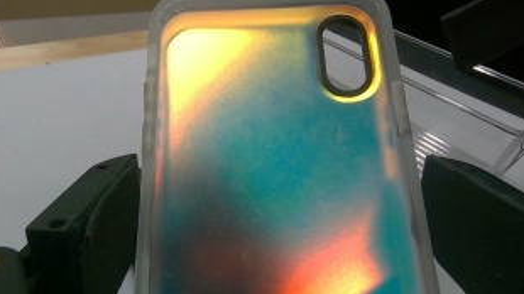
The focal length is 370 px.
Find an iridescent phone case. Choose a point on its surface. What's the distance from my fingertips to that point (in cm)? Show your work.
Where the fingertips would meet: pixel (273, 196), depth ≈ 11.4 cm
Iridescent phone case: pixel (288, 286), depth ≈ 8.2 cm
Forward = object depth - fingertip depth = 8.2 - 11.4 = -3.2 cm
Right of the fingertips ≈ 0.1 cm
Down from the fingertips ≈ 1.8 cm
Straight-line distance = √(forward² + right² + down²) = √((-3.2)² + 0.1² + 1.8²) = 3.7 cm
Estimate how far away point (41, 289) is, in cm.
6.6
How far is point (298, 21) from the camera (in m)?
0.098
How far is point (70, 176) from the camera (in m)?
0.237
